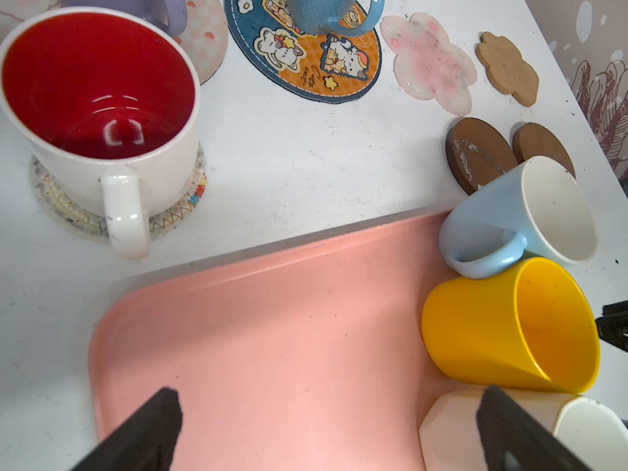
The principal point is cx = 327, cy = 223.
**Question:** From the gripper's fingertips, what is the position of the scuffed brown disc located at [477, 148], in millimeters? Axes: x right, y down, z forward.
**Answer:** (181, -132, 285)

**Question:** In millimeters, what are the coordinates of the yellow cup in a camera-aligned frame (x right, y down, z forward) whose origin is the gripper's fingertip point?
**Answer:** (119, 15, 112)

